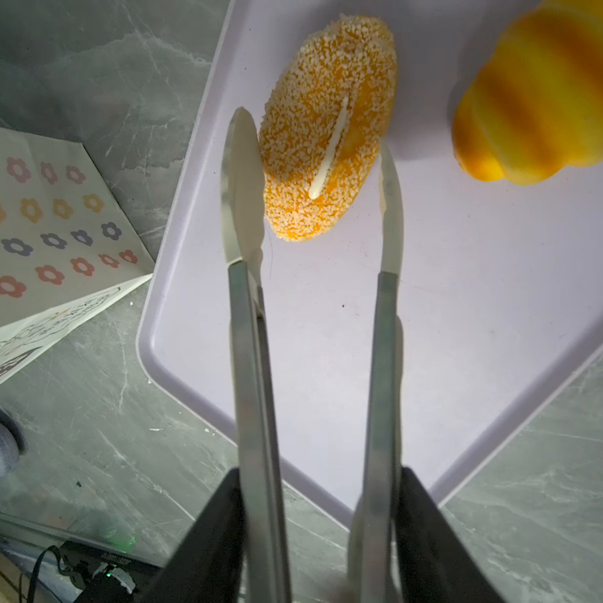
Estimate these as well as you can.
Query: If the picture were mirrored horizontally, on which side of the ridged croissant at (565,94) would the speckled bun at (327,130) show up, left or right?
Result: right
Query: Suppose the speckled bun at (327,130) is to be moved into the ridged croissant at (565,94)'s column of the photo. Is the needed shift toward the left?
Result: no
